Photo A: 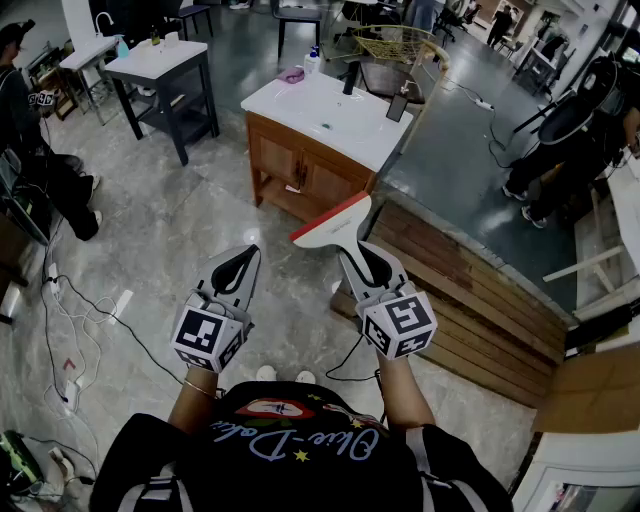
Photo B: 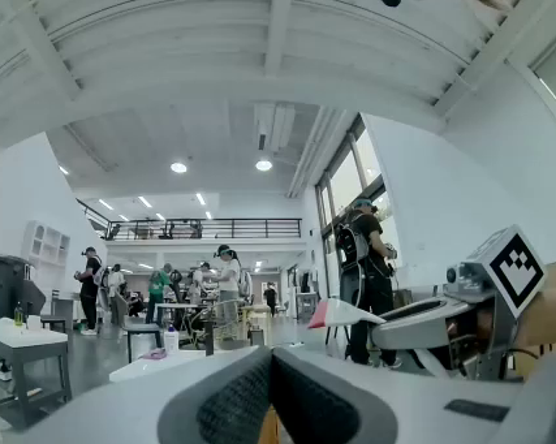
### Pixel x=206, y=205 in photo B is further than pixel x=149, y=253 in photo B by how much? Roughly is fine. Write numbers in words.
One hundred ninety-two centimetres.

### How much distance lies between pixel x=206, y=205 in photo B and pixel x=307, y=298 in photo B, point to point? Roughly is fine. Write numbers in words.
Five hundred twenty-two centimetres.

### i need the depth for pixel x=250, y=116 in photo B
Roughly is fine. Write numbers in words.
Five hundred seventeen centimetres.

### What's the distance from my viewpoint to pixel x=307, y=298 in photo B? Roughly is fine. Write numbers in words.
Five hundred thirty-three centimetres.

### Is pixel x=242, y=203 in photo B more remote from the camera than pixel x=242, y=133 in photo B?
Yes.

